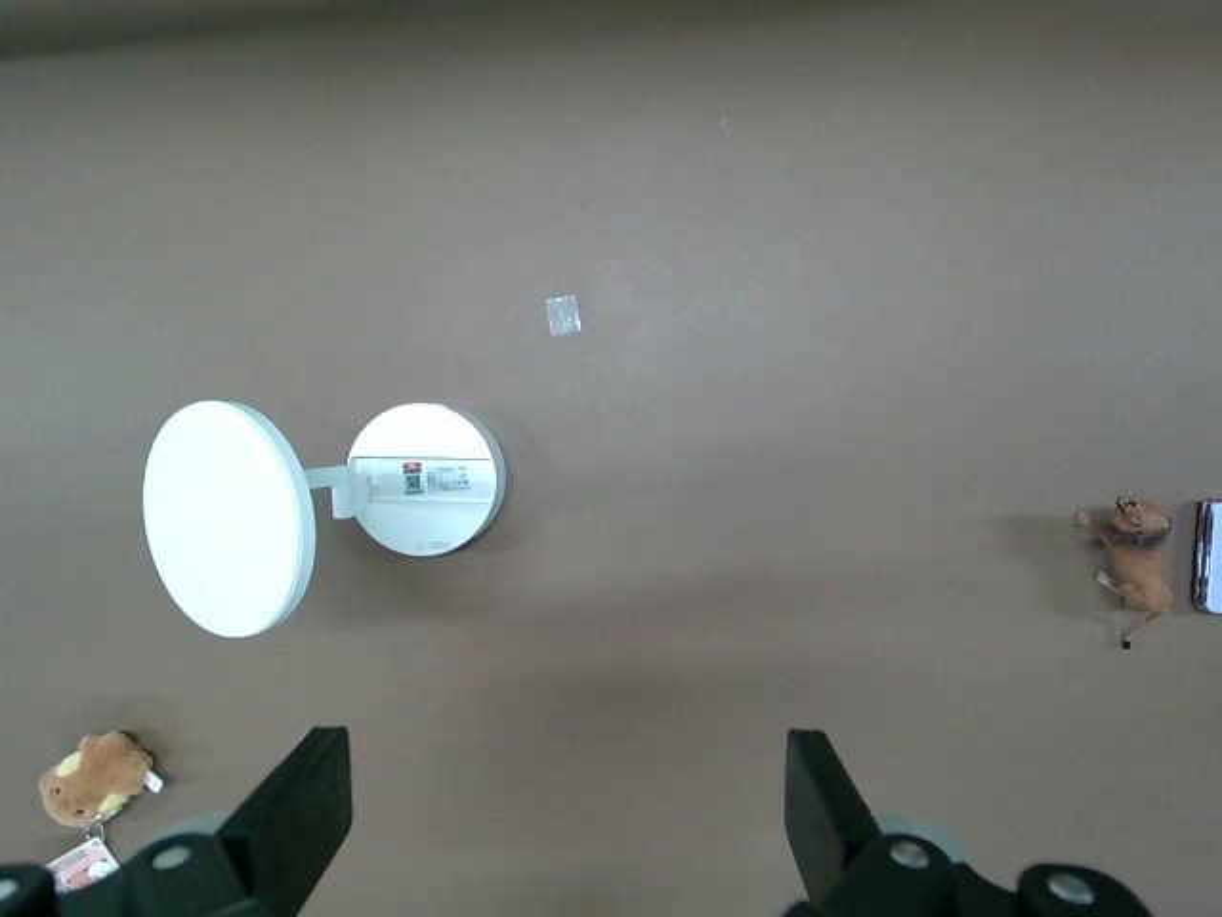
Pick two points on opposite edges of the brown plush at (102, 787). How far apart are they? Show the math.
Actual size ≈ 5.8 cm
Edges: (71, 754), (121, 807)
Apparent size = √((121 − 71)² + (807 − 754)²) = 73 px
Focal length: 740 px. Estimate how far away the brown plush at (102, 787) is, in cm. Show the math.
Distance from the camera = focal length × actual size / apparent size = 740 × 5.8 / 73 = 58.8 cm
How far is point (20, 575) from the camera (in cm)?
61.9
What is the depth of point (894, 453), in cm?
57.4
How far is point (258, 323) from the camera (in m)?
0.595
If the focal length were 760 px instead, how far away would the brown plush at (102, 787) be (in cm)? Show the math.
Distance from the camera = focal length × actual size / apparent size = 760 × 5.8 / 73 = 60.4 cm
